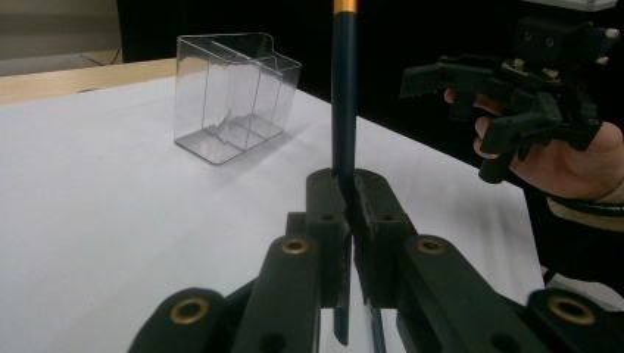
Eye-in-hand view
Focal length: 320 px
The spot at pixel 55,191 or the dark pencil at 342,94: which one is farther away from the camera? spot at pixel 55,191
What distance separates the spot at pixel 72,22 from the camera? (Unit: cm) 131.2
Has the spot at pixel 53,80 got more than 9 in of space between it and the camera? Yes.
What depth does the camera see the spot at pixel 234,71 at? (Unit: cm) 25.4
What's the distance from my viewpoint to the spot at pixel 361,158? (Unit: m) 0.397
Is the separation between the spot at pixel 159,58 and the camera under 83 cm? No.
